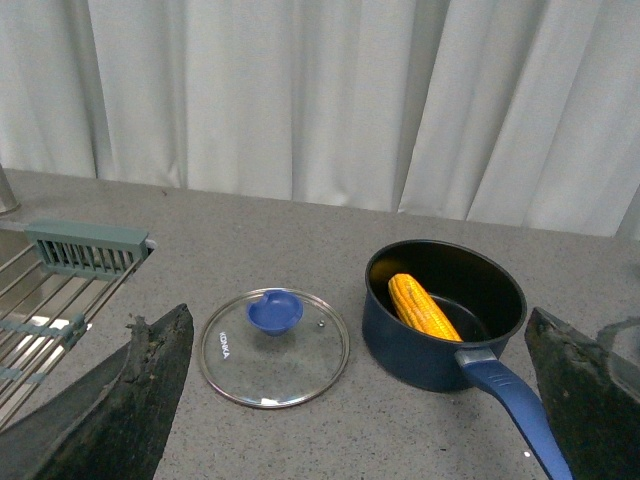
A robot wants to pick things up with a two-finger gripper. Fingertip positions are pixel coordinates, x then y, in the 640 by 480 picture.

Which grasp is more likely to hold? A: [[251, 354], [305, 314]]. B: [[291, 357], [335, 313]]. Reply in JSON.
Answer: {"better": "A", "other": "slips"}

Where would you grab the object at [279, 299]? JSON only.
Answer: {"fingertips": [[237, 330], [311, 328]]}

